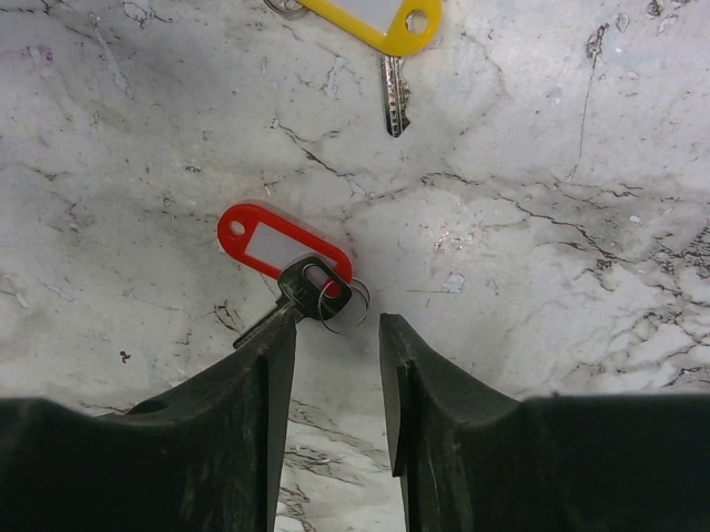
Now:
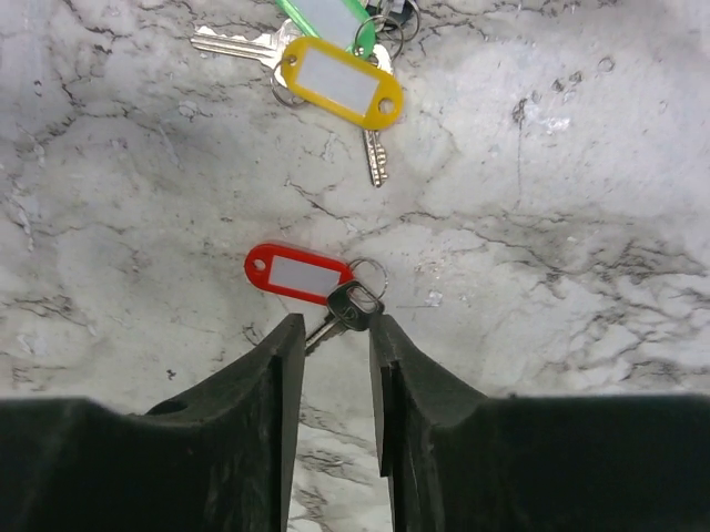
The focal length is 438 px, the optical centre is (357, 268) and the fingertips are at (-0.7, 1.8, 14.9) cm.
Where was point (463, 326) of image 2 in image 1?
[486, 317]
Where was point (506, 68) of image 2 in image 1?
out of view
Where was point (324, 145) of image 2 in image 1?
[327, 74]
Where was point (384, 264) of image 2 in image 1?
[396, 237]
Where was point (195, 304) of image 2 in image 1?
[153, 275]
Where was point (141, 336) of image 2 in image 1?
[85, 310]
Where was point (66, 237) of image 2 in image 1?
out of view
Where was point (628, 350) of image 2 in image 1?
[678, 354]
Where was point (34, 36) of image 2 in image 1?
out of view
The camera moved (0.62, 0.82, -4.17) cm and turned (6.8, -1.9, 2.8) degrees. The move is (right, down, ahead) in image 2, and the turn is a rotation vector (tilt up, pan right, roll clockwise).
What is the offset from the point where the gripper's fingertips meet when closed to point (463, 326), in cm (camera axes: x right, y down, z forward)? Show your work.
Same point in image 1: (486, 317)
Lens distortion: small
Corrected for the turn = (486, 317) rotated by (-6.8, 1.9, -2.8) degrees = (508, 364)
Disparity in x = 508 - 463 = 45 px
Pixels from centre = 508 - 357 = 151 px
Depth = (focal length * move right - pixels from centre * move ahead) / disparity = (438 * 0.62 - 151 * (-4.17)) / 45 = (271.56 - (-629.67)) / 45 = 901.23 / 45 = 20.0 cm
Right of the camera = (x - centre x) * depth / focal length = (463 - 357) * 20.0 / 438 = 4.8 cm
Down from the camera = (y - centre y) * depth / focal length = (326 - 268) * 20.0 / 438 = 2.6 cm
Offset = (right, down, depth) - fingertips = (4.8, 2.6, 20.0) - (-0.7, 1.8, 14.9) = (5.5, 0.8, 5.1) cm
Between the fingers? no
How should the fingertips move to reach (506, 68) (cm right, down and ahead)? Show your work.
Same point in image 1: out of view, so can't triangulate
Depth ≈ 16.7 cm
Right of the camera = (x - centre x) * depth / focal length = (506 - 357) * 16.7 / 438 = 5.7 cm
Down from the camera = (y - centre y) * depth / focal length = (68 - 268) * 16.7 / 438 = -7.6 cm
Offset = (right, down, depth) - fingertips = (5.7, -7.6, 16.7) - (-0.7, 1.8, 14.9) = (6.4, -9.4, 1.8) cm
Between the fingers? no
